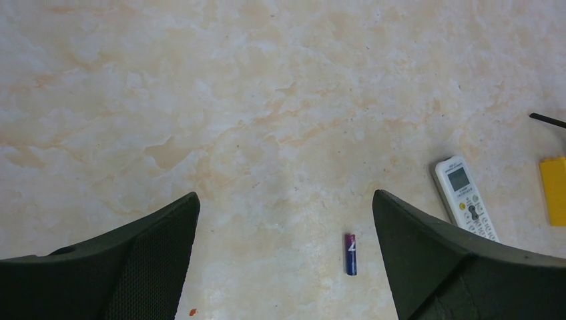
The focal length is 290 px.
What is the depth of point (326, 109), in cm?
34.2
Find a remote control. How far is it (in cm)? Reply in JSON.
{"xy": [458, 190], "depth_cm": 35.5}
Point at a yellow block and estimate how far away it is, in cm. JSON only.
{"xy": [552, 166], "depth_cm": 42.6}
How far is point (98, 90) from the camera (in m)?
0.270
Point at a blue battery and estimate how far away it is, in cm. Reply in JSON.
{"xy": [350, 237], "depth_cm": 31.7}
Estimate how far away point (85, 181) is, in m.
0.255
